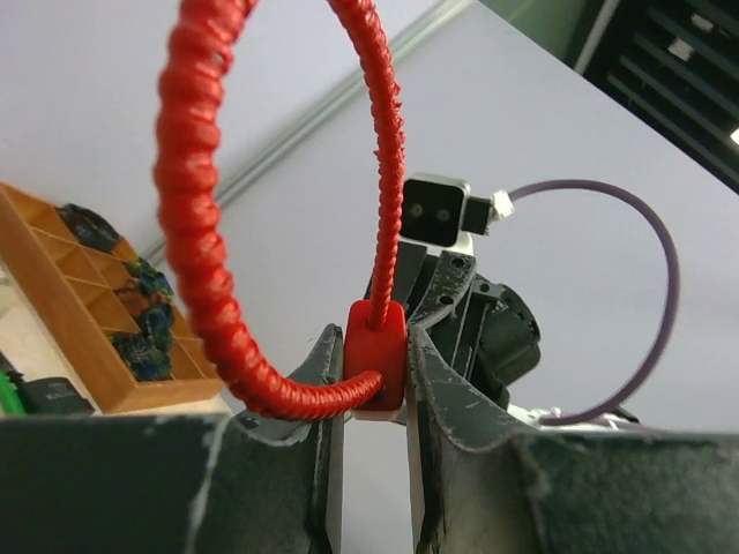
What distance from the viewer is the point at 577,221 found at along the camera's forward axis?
0.84 metres

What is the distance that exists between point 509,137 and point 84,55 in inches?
28.22

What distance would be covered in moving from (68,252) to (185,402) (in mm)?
270

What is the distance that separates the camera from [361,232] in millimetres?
896

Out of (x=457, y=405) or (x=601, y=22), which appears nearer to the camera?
(x=457, y=405)

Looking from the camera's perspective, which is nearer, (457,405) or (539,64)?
(457,405)

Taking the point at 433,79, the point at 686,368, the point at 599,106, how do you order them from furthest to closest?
the point at 433,79 → the point at 599,106 → the point at 686,368

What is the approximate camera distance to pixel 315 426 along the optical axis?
0.245ft

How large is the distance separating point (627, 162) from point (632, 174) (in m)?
0.03

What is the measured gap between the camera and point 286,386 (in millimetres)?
72

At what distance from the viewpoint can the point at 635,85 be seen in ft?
7.73

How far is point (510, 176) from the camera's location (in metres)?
0.88

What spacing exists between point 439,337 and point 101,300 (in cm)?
55.4

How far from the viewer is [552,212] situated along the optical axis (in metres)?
0.85

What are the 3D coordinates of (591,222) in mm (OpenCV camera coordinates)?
(402, -103, 834)

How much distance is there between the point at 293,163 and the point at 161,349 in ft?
1.69

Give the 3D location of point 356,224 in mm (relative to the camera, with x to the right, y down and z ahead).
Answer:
(-38, -106, 902)

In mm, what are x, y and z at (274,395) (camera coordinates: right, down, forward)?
(-15, 18, 68)

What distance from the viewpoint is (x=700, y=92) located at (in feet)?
6.87

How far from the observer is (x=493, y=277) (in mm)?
830

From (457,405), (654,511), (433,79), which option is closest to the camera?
(654,511)

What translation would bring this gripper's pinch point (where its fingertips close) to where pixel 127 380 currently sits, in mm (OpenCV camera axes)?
(-282, 97, 358)

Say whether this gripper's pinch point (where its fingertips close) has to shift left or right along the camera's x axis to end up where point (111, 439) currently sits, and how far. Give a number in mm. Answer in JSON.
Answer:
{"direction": "left", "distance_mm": 21}

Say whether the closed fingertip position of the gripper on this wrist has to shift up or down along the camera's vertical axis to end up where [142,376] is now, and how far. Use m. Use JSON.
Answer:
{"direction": "down", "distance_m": 0.100}

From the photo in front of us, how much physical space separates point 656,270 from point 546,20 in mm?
1750

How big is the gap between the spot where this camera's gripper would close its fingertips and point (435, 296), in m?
0.10

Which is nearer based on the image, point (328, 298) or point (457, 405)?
point (457, 405)
